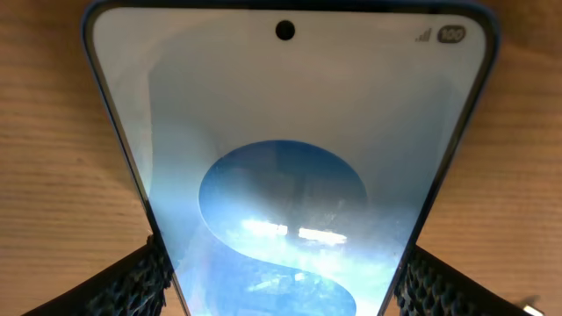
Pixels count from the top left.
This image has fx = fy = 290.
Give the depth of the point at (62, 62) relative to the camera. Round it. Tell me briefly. Its depth is about 7 cm.
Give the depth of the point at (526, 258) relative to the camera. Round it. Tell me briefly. Its depth is about 12 cm.
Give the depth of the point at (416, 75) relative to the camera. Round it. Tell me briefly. Its depth is about 7 cm.
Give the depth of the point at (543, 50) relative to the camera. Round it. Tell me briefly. Its depth is about 8 cm.
